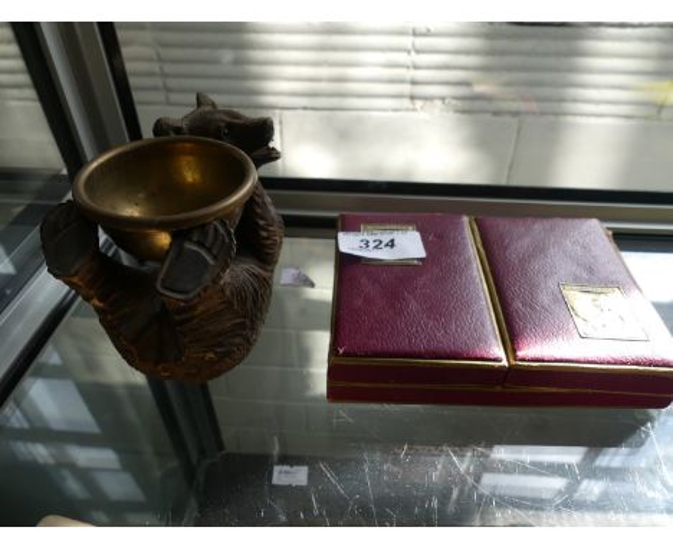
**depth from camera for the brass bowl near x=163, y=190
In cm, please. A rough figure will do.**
About 36 centimetres from the camera.

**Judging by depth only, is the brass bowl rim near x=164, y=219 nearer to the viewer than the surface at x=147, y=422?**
yep

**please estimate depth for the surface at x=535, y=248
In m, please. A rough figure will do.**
It's roughly 0.40 metres from the lens.

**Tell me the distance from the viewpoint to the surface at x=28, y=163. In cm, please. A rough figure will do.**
About 41 centimetres from the camera.

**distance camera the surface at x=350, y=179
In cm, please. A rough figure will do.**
About 46 centimetres.

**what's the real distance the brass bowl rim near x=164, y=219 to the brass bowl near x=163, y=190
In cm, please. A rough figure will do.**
7 centimetres

